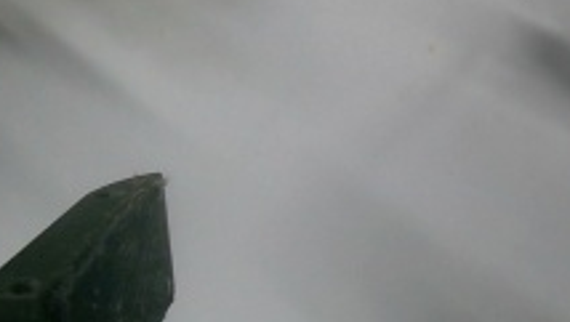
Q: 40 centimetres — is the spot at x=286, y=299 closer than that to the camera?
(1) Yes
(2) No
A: (1)
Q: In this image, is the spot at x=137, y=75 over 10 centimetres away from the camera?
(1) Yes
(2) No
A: (1)
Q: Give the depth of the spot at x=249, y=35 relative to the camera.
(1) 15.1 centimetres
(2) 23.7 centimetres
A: (2)
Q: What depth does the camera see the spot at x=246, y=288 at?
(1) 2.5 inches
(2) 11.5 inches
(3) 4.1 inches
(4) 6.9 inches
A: (4)
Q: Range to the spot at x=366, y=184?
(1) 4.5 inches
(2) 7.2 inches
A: (2)
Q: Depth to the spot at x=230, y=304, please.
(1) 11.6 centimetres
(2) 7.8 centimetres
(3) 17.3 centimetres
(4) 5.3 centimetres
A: (3)
